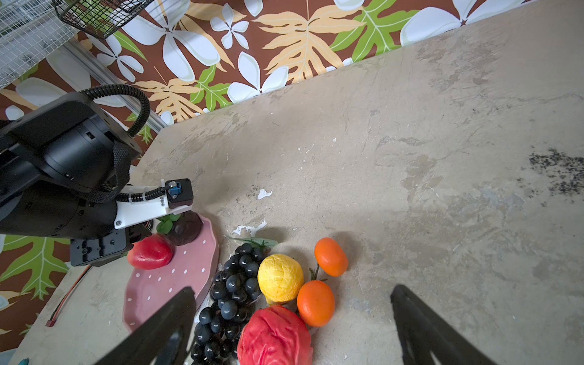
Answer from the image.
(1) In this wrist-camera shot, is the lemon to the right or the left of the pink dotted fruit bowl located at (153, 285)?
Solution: Right
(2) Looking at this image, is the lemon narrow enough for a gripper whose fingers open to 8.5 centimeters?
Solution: Yes
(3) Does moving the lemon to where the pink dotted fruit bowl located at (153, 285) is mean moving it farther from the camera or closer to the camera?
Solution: Farther
